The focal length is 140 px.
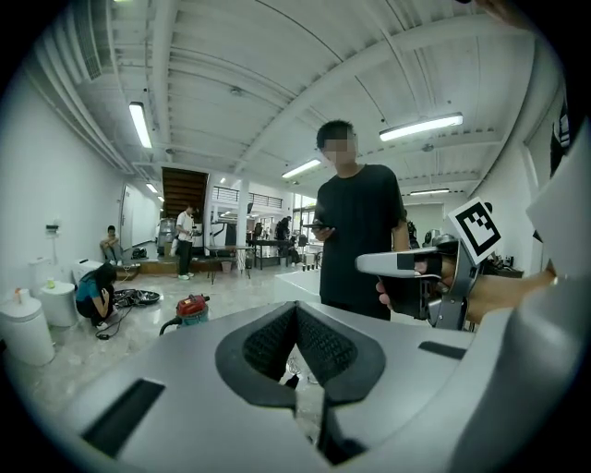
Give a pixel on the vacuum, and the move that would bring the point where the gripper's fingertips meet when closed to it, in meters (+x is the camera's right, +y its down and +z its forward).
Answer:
[190, 310], offset (-0.996, 0.654, 0.932)

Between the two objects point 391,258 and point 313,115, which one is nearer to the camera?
point 391,258

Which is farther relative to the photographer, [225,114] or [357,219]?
[225,114]

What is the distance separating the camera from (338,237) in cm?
71.3

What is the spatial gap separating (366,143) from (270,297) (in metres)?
3.491

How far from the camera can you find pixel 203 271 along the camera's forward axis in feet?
10.775

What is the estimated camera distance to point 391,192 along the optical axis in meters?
0.589

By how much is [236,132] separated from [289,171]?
1.499 meters

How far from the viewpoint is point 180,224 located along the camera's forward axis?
2.511 m

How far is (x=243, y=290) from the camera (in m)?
2.535

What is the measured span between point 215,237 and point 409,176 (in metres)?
6.179

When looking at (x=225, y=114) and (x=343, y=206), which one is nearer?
(x=343, y=206)

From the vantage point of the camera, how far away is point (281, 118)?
1747mm

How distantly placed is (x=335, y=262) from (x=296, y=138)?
2.669 metres

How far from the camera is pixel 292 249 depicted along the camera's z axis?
16.037ft

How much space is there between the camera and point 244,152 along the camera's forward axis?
9.439 ft

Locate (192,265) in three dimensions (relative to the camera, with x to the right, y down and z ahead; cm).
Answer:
(-266.7, 76.9, 310.3)

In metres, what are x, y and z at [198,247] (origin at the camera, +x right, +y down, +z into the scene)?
(-3.121, 0.358, 3.942)
